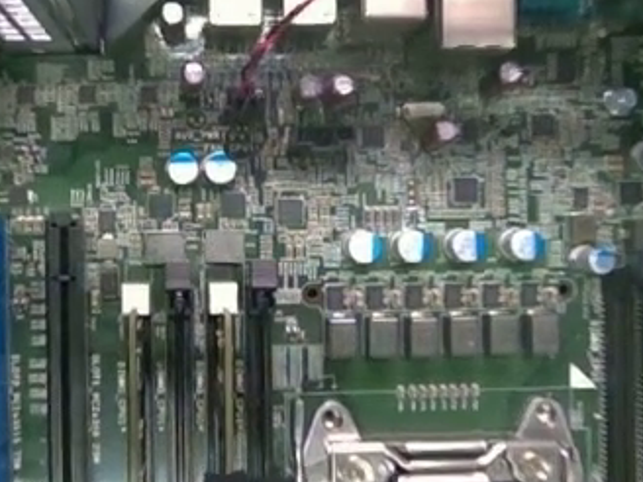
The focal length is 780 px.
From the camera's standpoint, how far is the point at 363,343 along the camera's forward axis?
0.677 feet

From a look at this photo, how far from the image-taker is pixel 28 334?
19.2 centimetres

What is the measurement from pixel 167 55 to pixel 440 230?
0.276 ft

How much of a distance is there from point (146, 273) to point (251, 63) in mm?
60

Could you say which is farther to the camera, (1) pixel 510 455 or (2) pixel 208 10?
(1) pixel 510 455

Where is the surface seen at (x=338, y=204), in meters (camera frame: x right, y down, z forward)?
(0.004, -0.010, 0.205)

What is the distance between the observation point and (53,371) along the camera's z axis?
0.19 m

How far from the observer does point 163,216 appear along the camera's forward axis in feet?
0.65

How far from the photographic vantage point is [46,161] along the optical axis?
0.19 metres

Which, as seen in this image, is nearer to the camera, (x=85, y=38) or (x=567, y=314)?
(x=85, y=38)

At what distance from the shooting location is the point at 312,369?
20.5 centimetres

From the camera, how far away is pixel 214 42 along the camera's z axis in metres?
0.20

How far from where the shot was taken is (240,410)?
201 millimetres

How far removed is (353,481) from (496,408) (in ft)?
0.14

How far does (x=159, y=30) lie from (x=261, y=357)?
0.290 feet

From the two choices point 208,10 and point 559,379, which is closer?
point 208,10

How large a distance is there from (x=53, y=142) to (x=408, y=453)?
0.12m

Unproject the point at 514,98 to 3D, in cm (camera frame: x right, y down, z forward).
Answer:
(5.0, -3.8, 21.3)

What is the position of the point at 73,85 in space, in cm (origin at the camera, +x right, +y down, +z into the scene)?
(-6.4, -4.0, 19.2)

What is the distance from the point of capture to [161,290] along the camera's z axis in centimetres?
19.4

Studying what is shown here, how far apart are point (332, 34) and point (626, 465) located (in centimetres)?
13.6
